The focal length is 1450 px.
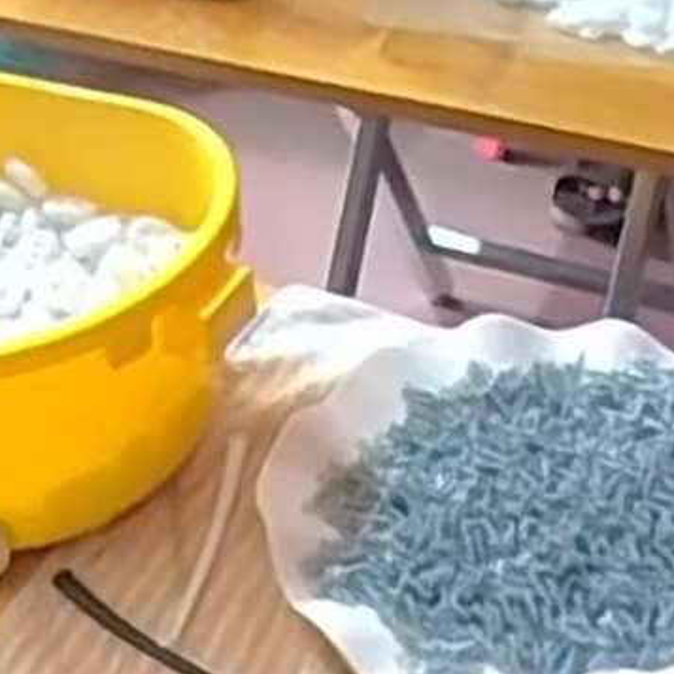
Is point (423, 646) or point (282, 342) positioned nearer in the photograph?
point (423, 646)

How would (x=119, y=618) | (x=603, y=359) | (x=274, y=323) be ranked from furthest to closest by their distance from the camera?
1. (x=274, y=323)
2. (x=603, y=359)
3. (x=119, y=618)

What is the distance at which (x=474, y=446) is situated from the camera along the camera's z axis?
1.665 feet

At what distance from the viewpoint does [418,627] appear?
44.7 centimetres

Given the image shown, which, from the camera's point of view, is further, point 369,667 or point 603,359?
point 603,359

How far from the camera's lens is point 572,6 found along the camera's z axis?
2.679ft

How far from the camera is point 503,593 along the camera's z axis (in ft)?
1.492

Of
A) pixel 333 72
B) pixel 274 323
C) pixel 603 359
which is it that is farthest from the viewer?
pixel 333 72

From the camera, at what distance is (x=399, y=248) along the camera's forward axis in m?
1.397

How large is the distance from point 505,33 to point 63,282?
36.9 centimetres

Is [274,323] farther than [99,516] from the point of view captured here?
Yes

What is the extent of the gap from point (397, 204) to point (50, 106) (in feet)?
2.676

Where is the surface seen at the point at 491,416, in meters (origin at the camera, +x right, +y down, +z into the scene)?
(0.055, 0.028, 0.520)

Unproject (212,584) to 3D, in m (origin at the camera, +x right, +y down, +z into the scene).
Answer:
(-0.042, 0.083, 0.496)

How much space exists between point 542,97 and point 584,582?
36.4 centimetres

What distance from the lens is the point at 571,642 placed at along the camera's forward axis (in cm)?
44.4

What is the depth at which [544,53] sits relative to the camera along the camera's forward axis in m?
0.789

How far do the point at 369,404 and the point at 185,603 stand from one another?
0.096 meters

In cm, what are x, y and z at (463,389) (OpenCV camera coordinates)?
(4.6, 1.9, 53.2)

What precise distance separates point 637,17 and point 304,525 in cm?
43.6

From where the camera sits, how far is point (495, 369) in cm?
53.9

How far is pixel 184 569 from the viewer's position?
19.78 inches

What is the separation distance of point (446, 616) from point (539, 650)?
0.029m
